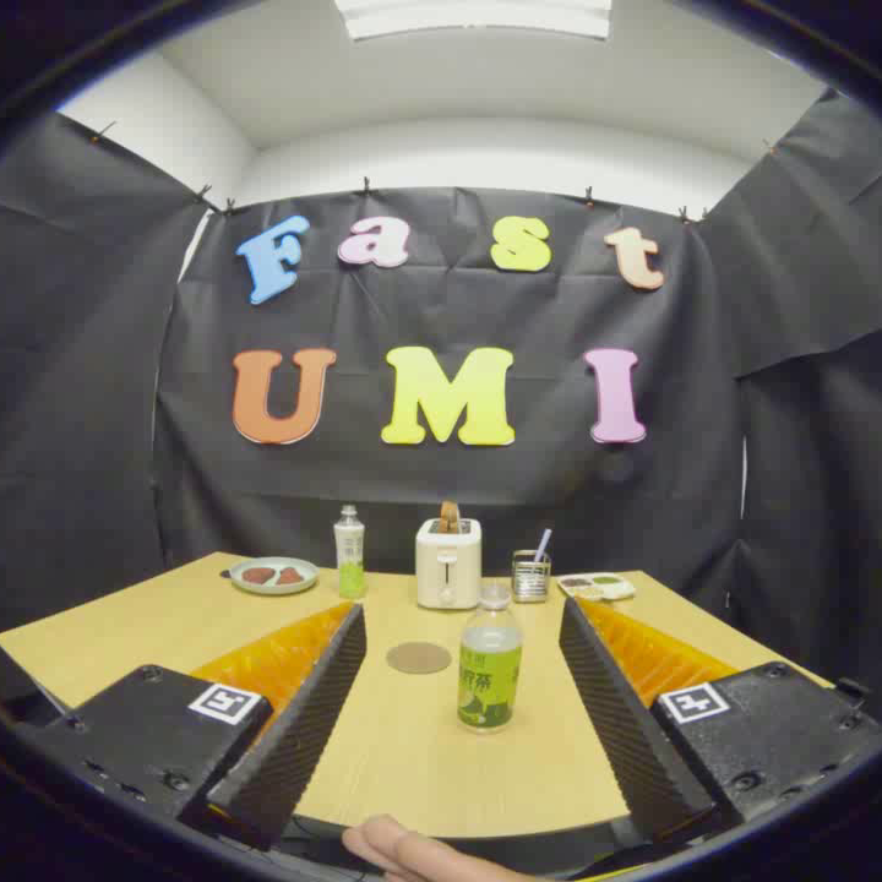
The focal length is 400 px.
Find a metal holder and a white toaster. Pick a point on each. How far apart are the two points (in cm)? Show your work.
Metal holder: at (531, 573), depth ≈ 76.3 cm
White toaster: at (448, 553), depth ≈ 71.4 cm
Gap across the image ≈ 17.8 cm
Depth gap = 76.3 − 71.4 = 4.9 cm
Straight-line distance = √(gap across the image² + depth gap²) = √(17.8² + 4.9²) = 18.5 cm
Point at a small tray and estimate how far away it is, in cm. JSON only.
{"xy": [263, 586], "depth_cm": 67.8}
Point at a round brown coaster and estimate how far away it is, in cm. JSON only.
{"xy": [415, 657], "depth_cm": 48.6}
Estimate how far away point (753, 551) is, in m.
0.879
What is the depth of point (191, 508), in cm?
97.6
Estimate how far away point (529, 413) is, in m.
1.034
